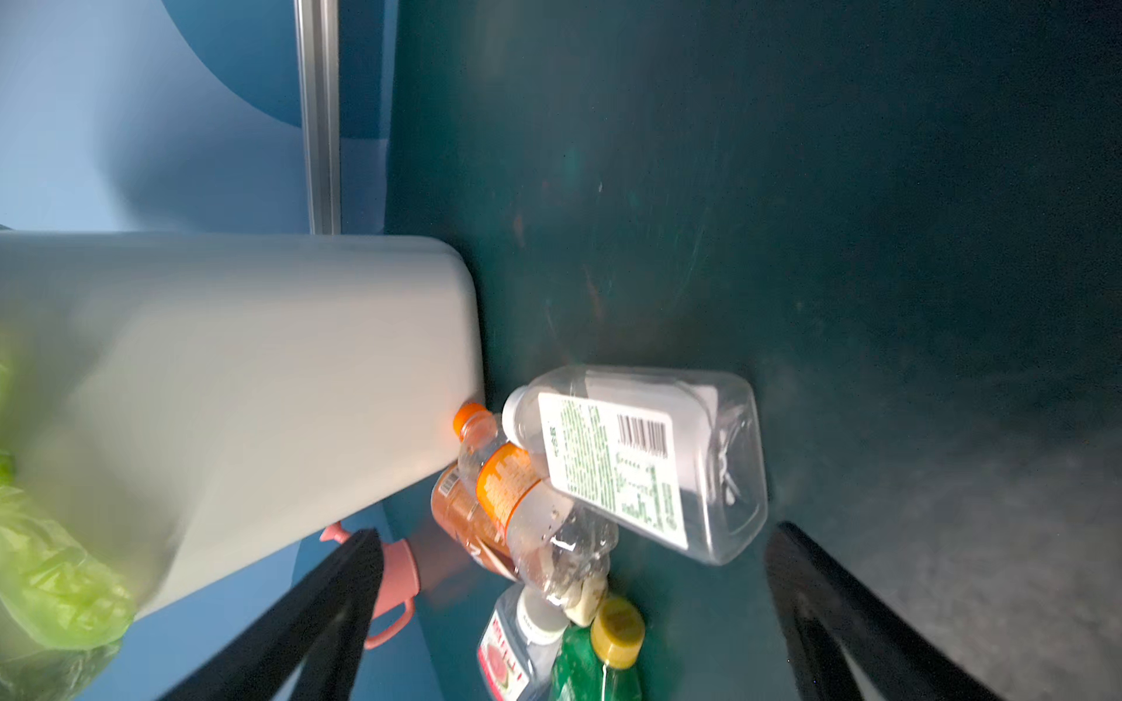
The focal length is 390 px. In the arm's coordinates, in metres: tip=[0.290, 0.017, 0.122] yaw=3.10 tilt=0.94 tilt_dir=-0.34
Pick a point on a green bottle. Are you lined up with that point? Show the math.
Green bottle: at (594, 667)
Where the gripper would land, going straight down: (772, 413)
Error right in the picture ≈ -0.076 m
Error up in the picture ≈ -0.183 m
Picture right, in the arm's axes = (cos(yaw), sin(yaw)) = (cos(3.10), sin(3.10)) = (-0.999, 0.042)
Picture up, in the arm's axes = (-sin(yaw), cos(yaw)) = (-0.042, -0.999)
Move = error right × picture right + error up × picture up = -0.076 × (-0.999, 0.042) + (-0.183) × (-0.042, -0.999) = (0.084, 0.180) m
New position = tip + move = (0.290, 0.017) + (0.084, 0.180) = (0.374, 0.197) m
Length of the move = √(0.084² + 0.180²) = 0.199 m
Lined up (within 0.02 m)? 0.199 ≥ 0.02, so no
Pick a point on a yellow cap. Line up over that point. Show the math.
Yellow cap: at (617, 626)
Where the gripper would land, going straight down: (772, 413)
Error right in the picture ≈ -0.067 m
Error up in the picture ≈ -0.151 m
Picture right, in the arm's axes = (cos(yaw), sin(yaw)) = (cos(3.10), sin(3.10)) = (-0.999, 0.042)
Picture up, in the arm's axes = (-sin(yaw), cos(yaw)) = (-0.042, -0.999)
Move = error right × picture right + error up × picture up = -0.067 × (-0.999, 0.042) + (-0.151) × (-0.042, -0.999) = (0.073, 0.148) m
New position = tip + move = (0.290, 0.017) + (0.073, 0.148) = (0.363, 0.165) m
Length of the move = √(0.073² + 0.148²) = 0.165 m
Lined up before moving (within 0.02 m)? 0.165 ≥ 0.02, so no
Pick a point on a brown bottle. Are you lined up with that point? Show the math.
Brown bottle: at (457, 512)
Where the gripper would land, going straight down: (772, 413)
Error right in the picture ≈ -0.201 m
Error up in the picture ≈ -0.137 m
Picture right, in the arm's axes = (cos(yaw), sin(yaw)) = (cos(3.10), sin(3.10)) = (-0.999, 0.042)
Picture up, in the arm's axes = (-sin(yaw), cos(yaw)) = (-0.042, -0.999)
Move = error right × picture right + error up × picture up = -0.201 × (-0.999, 0.042) + (-0.137) × (-0.042, -0.999) = (0.207, 0.128) m
New position = tip + move = (0.290, 0.017) + (0.207, 0.128) = (0.497, 0.145) m
Length of the move = √(0.207² + 0.128²) = 0.243 m
Lined up (within 0.02 m)? 0.243 ≥ 0.02, so no
